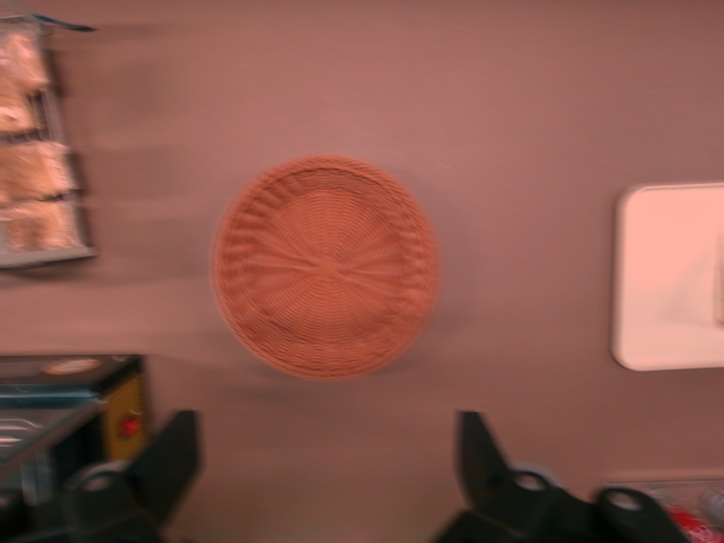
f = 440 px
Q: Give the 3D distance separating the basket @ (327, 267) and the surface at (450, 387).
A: 0.254 meters.
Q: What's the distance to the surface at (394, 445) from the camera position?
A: 0.660 meters.
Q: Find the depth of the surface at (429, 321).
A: 0.634 meters.
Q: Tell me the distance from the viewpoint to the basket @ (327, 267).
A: 0.614 meters.
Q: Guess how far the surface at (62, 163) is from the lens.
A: 0.576 meters.
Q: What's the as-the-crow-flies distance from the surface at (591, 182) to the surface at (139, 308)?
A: 0.665 meters.
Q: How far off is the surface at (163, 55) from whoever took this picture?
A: 0.588 meters.
